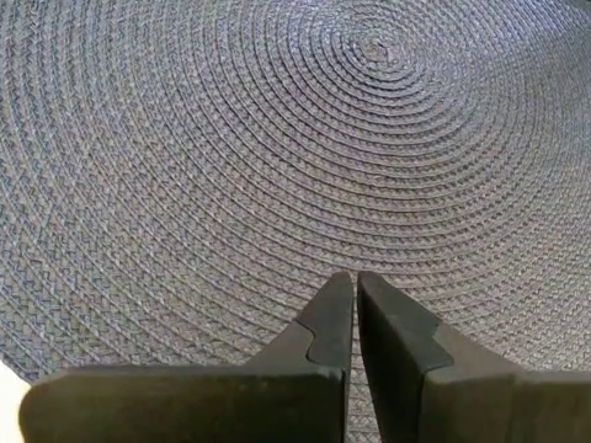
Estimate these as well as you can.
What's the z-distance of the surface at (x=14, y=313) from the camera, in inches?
That's 4.8 in.
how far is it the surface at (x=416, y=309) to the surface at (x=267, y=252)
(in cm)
That's roughly 7.3 cm.
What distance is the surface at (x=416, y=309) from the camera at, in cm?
I'd say 8.1 cm.
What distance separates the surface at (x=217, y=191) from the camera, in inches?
Somewhere near 5.9 in.
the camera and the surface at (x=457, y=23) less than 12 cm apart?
no
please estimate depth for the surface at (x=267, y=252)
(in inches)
About 5.7 in.
